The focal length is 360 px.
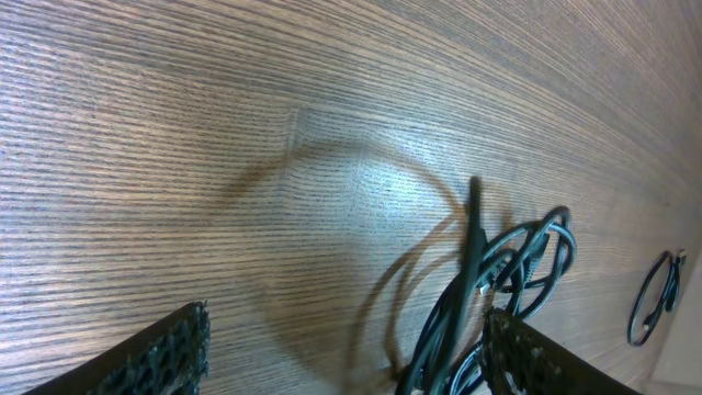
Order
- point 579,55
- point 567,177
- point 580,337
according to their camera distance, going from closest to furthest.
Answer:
1. point 579,55
2. point 567,177
3. point 580,337

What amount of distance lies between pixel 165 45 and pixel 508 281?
0.254 m

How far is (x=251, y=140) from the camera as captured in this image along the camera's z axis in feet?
0.437

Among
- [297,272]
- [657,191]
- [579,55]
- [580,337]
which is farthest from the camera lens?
[657,191]

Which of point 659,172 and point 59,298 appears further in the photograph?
point 659,172

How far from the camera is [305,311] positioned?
6.64 inches

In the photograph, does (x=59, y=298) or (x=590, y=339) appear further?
(x=590, y=339)

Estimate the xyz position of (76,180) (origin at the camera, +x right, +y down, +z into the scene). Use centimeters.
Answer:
(-8.3, -0.5, 10.6)

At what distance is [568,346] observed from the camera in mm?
400

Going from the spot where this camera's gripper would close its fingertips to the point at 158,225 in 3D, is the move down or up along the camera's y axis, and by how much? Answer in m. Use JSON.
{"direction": "up", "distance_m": 0.024}

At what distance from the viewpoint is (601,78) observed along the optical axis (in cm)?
28.3

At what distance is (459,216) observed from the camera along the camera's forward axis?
0.720ft

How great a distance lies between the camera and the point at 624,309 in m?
0.496

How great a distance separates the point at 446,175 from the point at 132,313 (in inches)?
6.39

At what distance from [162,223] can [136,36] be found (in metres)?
0.060

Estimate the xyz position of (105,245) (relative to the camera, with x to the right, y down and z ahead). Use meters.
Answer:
(-0.080, 0.015, 0.114)

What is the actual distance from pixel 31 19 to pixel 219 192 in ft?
0.226

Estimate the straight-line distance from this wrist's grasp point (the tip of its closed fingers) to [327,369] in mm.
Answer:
108

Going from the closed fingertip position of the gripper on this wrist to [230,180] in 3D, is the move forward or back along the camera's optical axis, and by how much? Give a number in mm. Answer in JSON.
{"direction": "forward", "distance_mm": 37}

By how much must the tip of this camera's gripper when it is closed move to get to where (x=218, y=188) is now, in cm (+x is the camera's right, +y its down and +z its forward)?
(-4.8, -3.8, 3.5)

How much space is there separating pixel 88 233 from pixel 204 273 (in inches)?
1.60

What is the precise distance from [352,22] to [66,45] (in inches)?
3.82

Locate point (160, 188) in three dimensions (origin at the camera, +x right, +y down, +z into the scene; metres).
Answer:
(-0.065, -0.004, 0.119)

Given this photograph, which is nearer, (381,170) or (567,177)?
(381,170)

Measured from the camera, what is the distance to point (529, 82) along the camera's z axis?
22.7 centimetres

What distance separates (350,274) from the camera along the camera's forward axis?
0.587ft

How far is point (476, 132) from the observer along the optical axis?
0.685ft
